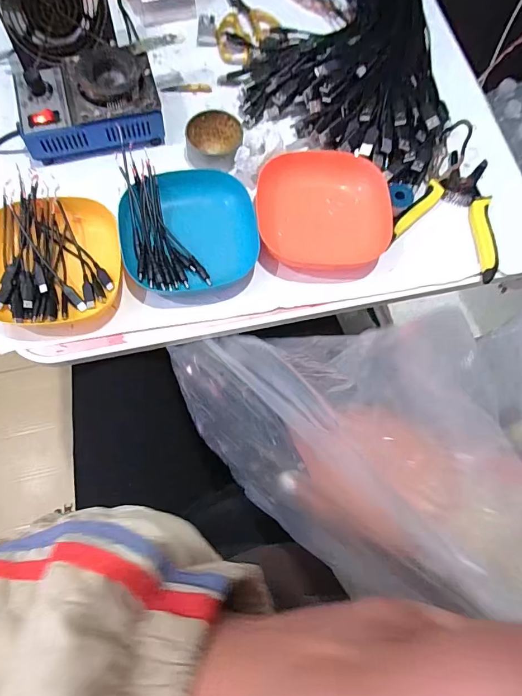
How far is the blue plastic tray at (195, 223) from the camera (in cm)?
42.8
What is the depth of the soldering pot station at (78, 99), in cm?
45.0
